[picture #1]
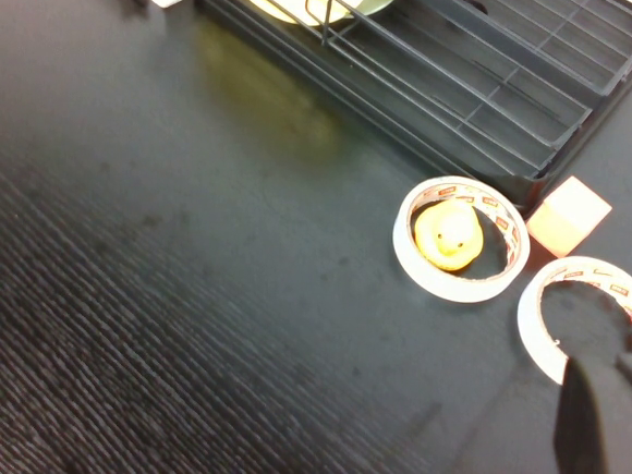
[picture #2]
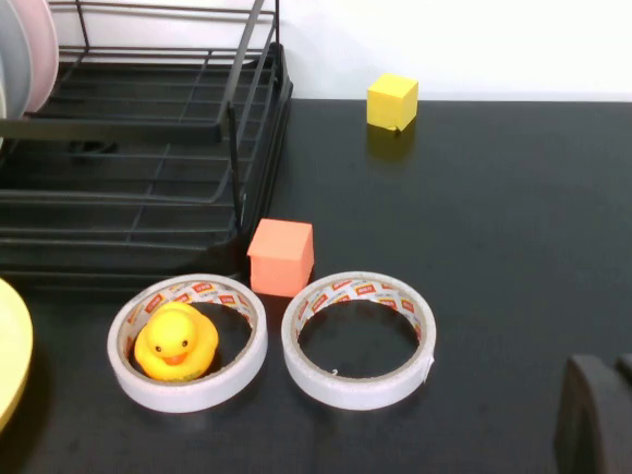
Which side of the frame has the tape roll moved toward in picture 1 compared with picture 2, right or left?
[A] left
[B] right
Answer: [B]
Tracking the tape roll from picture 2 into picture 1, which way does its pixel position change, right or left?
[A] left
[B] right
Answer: [B]
